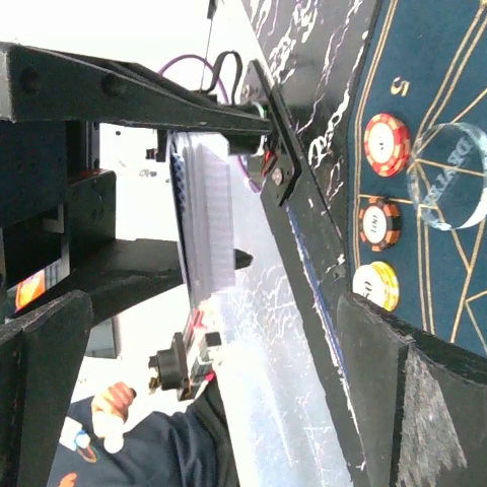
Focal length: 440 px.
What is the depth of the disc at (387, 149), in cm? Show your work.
Real size ≈ 4.3 cm
Edges: (387, 114), (387, 176)
Size in pixels = 176 - 114 = 62 px
Depth = focal length · real size / size in pixels = 440 · 4.3 / 62 = 30.5 cm
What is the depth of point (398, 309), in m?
0.325
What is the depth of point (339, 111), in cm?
38.9
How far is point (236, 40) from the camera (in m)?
0.633
